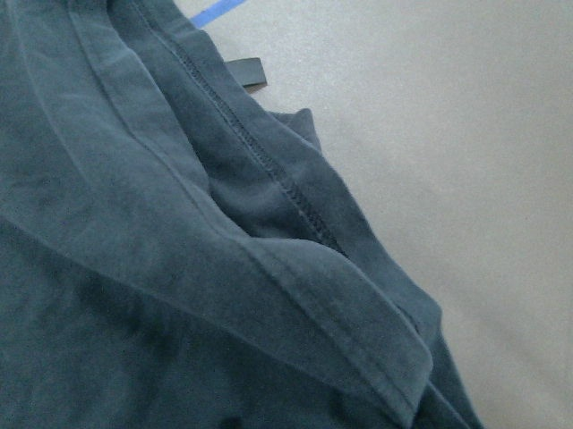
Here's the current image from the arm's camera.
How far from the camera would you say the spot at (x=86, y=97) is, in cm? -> 19 cm.
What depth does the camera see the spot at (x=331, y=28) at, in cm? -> 21 cm.
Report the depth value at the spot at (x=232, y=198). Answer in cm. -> 17 cm.
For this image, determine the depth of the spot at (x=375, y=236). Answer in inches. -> 6 in.
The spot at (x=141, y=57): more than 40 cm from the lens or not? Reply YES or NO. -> NO.
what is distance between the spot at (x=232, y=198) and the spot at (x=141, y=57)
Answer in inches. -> 4 in.
